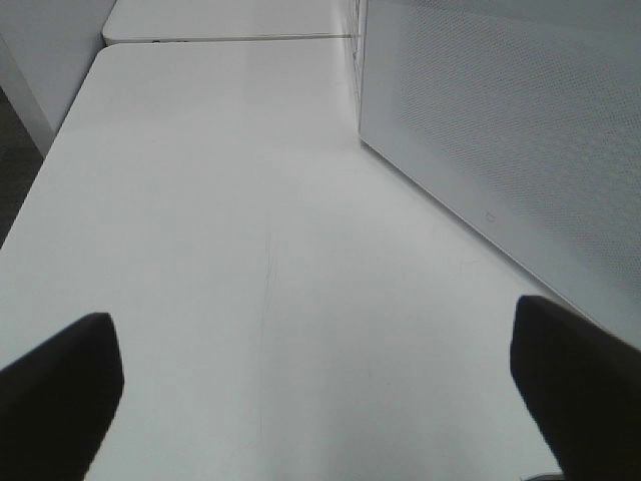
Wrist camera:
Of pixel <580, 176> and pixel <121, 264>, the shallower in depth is pixel <580, 176>.
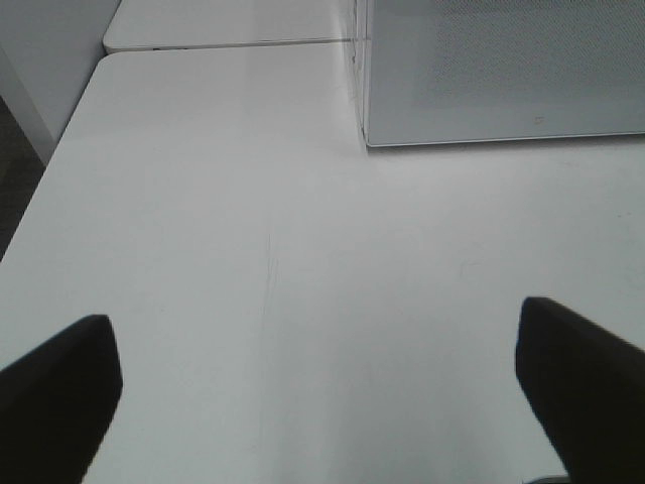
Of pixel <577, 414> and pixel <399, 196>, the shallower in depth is pixel <577, 414>.
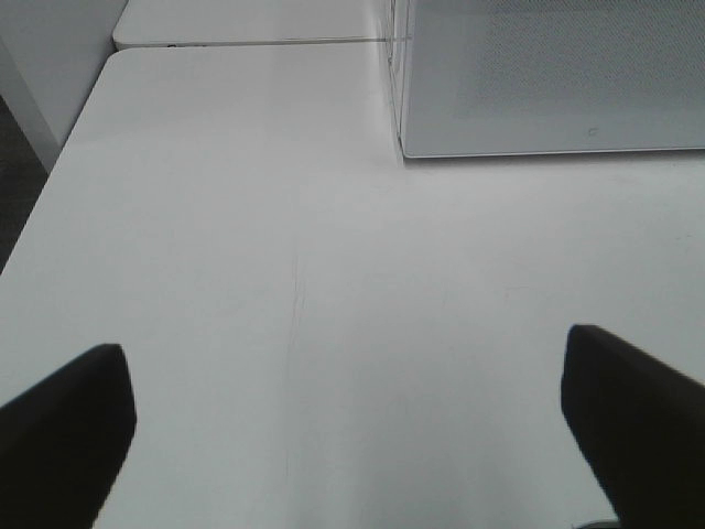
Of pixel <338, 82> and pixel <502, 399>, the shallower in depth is pixel <502, 399>.
